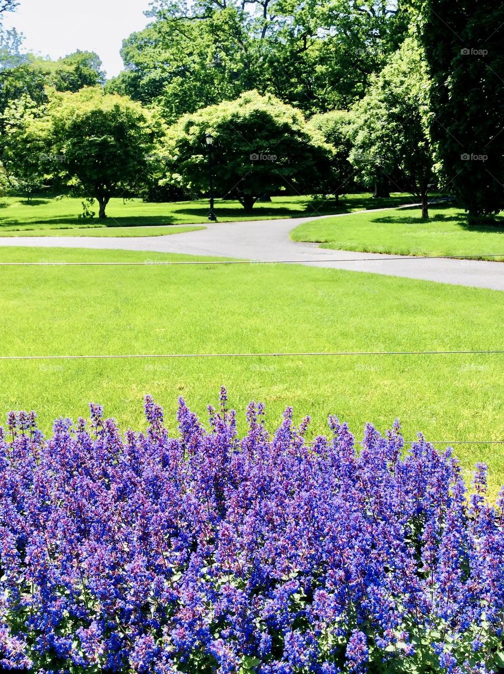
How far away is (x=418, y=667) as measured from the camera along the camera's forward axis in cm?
258

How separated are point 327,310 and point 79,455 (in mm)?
7332

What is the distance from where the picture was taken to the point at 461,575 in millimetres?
2947

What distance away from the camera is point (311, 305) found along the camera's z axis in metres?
11.2

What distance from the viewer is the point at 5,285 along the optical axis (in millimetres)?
13484

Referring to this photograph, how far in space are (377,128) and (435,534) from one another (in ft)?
85.3

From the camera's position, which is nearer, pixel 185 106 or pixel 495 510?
pixel 495 510

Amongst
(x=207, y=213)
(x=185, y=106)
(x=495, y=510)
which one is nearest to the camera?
(x=495, y=510)

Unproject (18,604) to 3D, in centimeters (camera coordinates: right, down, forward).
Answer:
(-114, 131, 284)

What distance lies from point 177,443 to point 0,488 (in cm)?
123

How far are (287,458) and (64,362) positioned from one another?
16.9 ft

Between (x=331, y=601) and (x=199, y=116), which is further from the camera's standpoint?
(x=199, y=116)

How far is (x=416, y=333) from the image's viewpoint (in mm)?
8922

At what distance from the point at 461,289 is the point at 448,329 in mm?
3307

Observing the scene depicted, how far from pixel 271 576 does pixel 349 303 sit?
879 cm

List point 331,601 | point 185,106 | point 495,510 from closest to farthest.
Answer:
point 331,601 → point 495,510 → point 185,106

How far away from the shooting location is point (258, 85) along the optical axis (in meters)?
47.7

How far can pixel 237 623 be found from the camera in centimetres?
257

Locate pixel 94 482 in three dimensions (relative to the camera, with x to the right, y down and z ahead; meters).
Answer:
(-1.04, 0.96, 3.82)

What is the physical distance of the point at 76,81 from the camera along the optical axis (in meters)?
69.8

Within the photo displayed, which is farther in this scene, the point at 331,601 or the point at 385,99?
the point at 385,99

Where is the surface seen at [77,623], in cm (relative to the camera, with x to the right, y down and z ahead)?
(-87, 143, 288)

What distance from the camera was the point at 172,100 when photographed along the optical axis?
1905 inches
